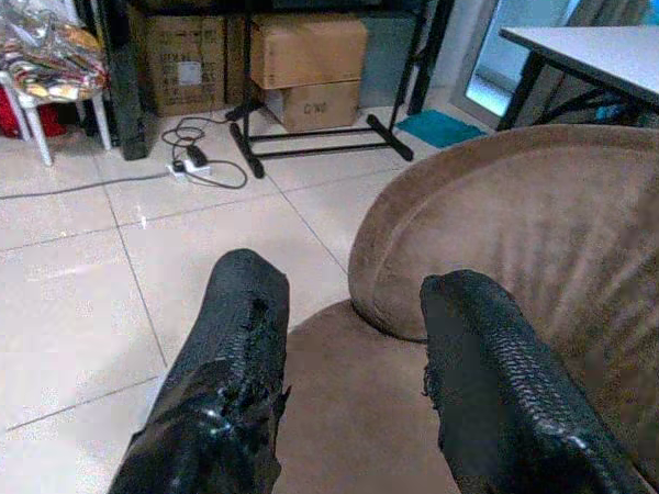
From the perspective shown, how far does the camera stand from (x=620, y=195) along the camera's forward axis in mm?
568

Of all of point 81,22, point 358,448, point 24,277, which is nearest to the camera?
point 358,448

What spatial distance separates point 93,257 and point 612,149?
1195mm

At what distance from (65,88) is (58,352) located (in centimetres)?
81.8

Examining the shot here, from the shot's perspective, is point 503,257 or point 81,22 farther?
point 81,22

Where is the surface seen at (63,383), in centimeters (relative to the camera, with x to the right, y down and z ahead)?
(-56.5, 29.1, 94.0)

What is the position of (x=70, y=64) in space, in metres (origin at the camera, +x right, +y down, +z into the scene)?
(-0.773, -0.547, 1.316)

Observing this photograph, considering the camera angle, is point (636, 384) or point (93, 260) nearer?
point (636, 384)

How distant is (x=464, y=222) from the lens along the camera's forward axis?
0.60 meters

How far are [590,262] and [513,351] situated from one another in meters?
0.61

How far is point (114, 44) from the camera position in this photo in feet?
4.36

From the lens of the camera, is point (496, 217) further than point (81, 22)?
No

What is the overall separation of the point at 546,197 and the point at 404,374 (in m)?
0.30

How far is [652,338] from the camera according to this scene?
21.68 inches

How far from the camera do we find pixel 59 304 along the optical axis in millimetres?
1080

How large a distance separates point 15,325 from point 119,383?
30.2 cm

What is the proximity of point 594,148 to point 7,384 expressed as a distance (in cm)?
115.2

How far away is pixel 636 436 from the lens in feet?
1.89

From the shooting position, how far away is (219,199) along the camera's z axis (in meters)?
1.46

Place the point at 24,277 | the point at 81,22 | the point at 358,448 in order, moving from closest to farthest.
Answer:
the point at 358,448 < the point at 24,277 < the point at 81,22

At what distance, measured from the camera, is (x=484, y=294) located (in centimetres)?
8.1

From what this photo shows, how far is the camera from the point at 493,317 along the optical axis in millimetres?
72

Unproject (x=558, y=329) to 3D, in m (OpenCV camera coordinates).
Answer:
(0.321, 0.116, 0.628)
